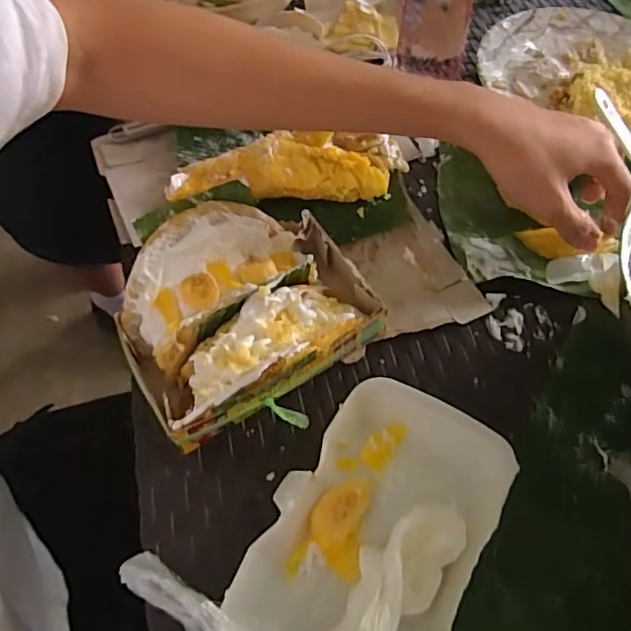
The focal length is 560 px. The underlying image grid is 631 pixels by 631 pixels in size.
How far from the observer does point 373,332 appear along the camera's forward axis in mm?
386

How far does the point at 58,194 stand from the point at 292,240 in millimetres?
518

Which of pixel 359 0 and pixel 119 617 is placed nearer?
pixel 119 617

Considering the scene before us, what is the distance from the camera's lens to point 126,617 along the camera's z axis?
20.98 inches

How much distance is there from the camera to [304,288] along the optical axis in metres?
0.379

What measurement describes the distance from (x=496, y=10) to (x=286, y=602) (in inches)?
24.52

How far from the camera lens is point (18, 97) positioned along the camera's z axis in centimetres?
29.9

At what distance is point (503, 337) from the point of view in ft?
1.336

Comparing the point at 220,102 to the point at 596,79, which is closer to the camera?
the point at 220,102

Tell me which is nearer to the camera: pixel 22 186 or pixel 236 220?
pixel 236 220

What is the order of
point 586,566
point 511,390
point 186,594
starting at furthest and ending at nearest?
point 511,390 → point 586,566 → point 186,594

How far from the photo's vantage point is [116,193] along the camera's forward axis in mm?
471

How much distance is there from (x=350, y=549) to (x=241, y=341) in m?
0.138

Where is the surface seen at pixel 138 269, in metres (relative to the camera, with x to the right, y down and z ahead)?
(-0.114, -0.031, 0.372)

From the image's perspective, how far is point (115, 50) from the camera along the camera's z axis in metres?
0.320

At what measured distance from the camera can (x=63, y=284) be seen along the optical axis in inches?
51.32

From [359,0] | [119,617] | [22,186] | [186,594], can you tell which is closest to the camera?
[186,594]

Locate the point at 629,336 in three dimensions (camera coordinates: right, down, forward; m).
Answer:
(0.230, 0.015, 0.403)

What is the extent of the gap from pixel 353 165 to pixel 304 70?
13.6cm

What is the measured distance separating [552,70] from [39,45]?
0.459 metres

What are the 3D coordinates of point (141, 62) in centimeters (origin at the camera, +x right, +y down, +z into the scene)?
(-10.1, -14.8, 32.6)

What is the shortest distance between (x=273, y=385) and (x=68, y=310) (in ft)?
3.501

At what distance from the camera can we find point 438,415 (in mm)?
356
